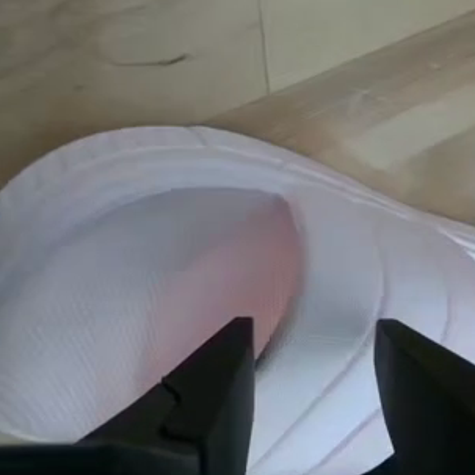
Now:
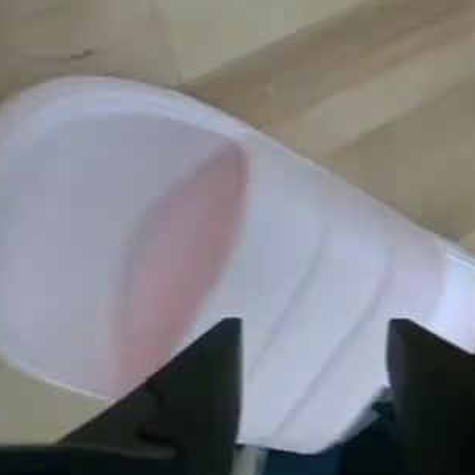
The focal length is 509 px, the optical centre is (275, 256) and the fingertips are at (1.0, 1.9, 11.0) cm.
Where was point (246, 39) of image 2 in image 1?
[346, 47]
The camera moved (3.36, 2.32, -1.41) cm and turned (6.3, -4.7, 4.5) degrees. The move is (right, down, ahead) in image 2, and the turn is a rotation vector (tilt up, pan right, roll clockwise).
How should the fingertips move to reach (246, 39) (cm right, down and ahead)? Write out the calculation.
Match in image 1: (346, 47)
Lens distortion: small
Without the rotation = (346, 47) rotated by (-6.3, 4.7, -4.5) degrees = (371, 101)
Parallax in x = 371 - 246 = 125 px
Pixels from centre = 371 - 275 = 96 px
Depth = (focal length * move right - pixels from centre * move ahead) / parallax = (509 * 3.36 - 96 * (-1.41)) / 125 = (1710.24 - (-135.36)) / 125 = 1845.6 / 125 = 14.8 cm
Right of the camera = (x - centre x) * depth / focal length = (246 - 275) * 14.8 / 509 = -0.8 cm
Down from the camera = (y - centre y) * depth / focal length = (39 - 256) * 14.8 / 509 = -6.3 cm
Offset = (right, down, depth) - fingertips = (-0.8, -6.3, 14.8) - (1.0, 1.9, 11.0) = (-1.8, -8.2, 3.8) cm
Is that point where the fingertips would close? no
